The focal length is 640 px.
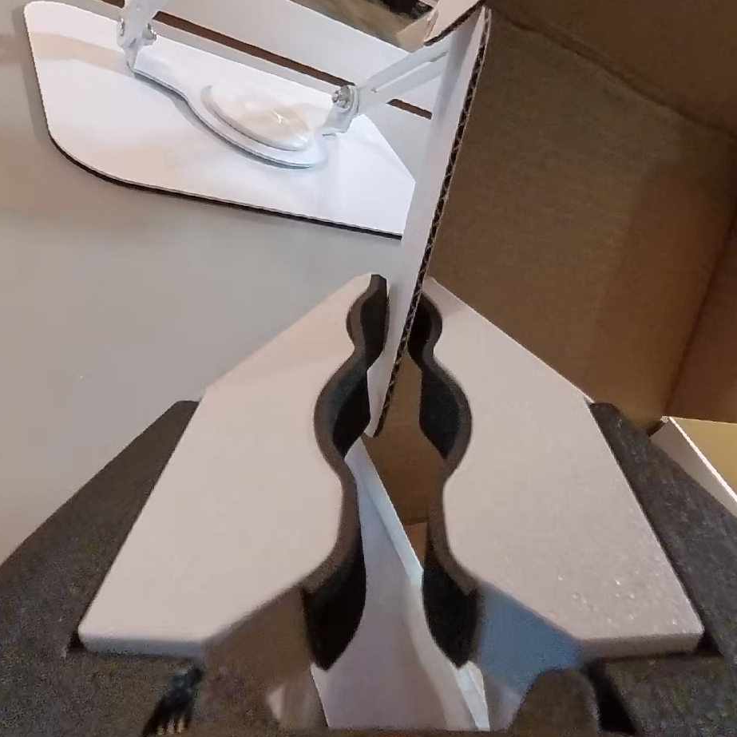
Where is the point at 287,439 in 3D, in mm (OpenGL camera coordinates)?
(-10, -9, -90)

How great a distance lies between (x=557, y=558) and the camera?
0.237 feet

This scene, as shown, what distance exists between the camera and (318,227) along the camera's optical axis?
1.092 feet

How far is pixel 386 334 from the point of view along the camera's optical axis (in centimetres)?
13.0

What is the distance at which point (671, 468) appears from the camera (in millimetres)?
83

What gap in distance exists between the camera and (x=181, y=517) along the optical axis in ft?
0.260

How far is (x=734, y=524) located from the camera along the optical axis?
0.075 metres

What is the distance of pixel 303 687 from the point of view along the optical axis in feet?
0.535

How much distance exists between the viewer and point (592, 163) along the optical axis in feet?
0.567

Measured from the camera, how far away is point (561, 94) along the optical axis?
6.32 inches
